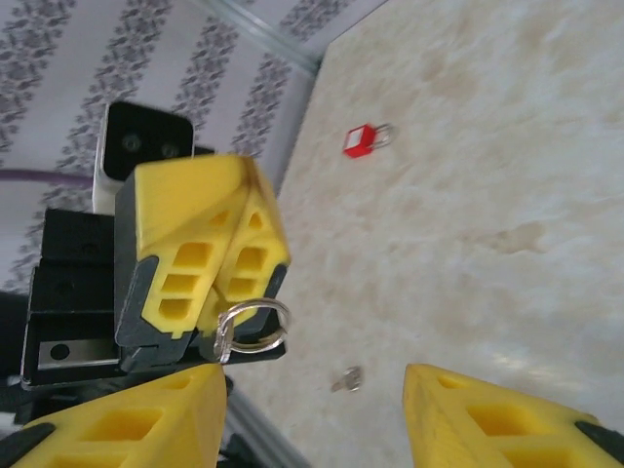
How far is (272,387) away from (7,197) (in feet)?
1.72

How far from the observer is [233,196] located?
111mm

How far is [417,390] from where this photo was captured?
8.3 centimetres

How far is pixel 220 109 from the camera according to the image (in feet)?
2.60

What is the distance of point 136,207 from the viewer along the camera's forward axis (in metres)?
0.12

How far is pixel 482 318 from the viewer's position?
1.050 ft

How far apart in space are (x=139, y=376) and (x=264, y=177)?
0.316 feet

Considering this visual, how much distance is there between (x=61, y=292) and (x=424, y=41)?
54.2 cm

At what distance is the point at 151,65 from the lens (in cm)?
72.0

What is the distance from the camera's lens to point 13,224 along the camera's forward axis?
0.62 metres

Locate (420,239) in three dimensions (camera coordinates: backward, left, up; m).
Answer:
(-0.408, -0.115, -0.001)

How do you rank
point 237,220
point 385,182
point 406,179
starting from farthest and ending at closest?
point 385,182 → point 406,179 → point 237,220

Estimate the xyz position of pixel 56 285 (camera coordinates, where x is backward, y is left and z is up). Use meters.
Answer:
(-0.144, 0.097, -0.018)

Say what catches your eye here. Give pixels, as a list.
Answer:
- silver metal key ring (255,303)

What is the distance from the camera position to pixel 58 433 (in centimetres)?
6.1

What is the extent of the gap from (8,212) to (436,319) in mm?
670

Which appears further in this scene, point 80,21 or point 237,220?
point 80,21

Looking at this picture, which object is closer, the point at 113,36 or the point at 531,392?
the point at 531,392
